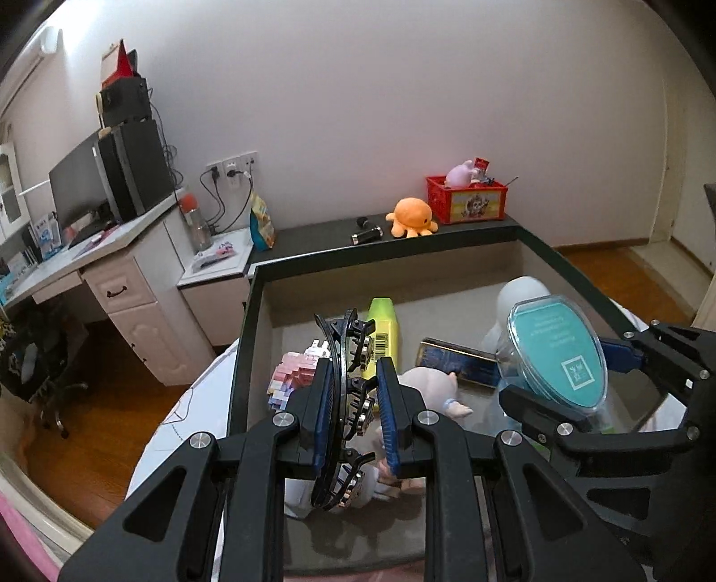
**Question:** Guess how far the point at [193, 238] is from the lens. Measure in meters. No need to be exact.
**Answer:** 1.05 m

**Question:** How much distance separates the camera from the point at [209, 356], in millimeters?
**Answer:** 1075 mm

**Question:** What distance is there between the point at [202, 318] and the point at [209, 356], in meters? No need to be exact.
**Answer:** 0.18 m

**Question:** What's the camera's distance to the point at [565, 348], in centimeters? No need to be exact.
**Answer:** 10 cm

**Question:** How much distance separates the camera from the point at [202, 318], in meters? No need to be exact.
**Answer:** 1.01 m

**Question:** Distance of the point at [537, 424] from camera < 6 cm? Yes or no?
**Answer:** no

